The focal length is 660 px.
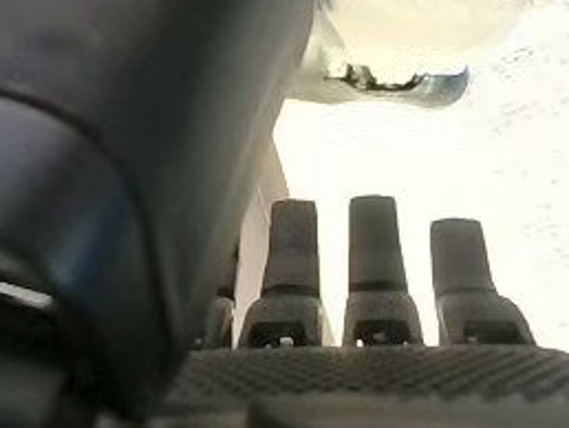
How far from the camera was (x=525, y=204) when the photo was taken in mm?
556

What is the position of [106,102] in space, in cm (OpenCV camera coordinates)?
(-1.4, -0.9, 5.2)

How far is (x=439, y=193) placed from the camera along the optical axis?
566 millimetres

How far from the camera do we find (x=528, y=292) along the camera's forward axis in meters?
0.566

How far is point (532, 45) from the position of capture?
1.767 ft

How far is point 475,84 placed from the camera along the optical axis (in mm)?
551

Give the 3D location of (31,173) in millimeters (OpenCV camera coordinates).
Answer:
(-19, -3, 50)

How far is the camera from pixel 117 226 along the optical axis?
0.172ft

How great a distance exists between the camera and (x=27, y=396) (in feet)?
0.174

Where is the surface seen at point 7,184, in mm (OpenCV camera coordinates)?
(-21, -2, 49)

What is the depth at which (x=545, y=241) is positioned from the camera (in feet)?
1.831

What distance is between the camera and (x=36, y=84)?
5.1 centimetres
